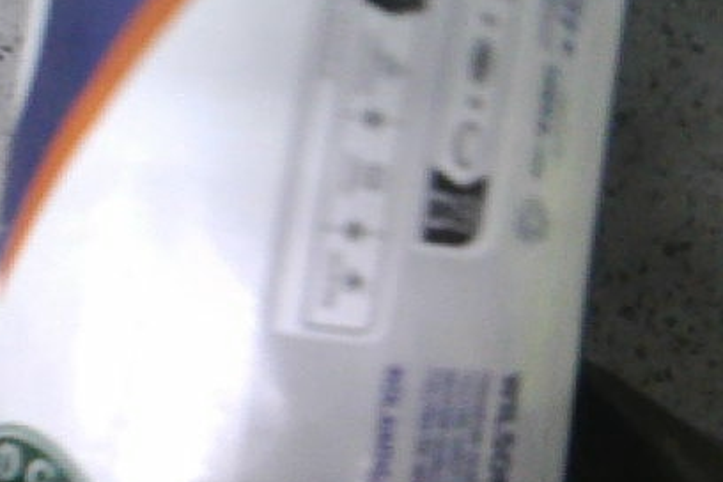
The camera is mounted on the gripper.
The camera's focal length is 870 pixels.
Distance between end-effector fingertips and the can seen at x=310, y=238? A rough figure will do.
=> 5 cm
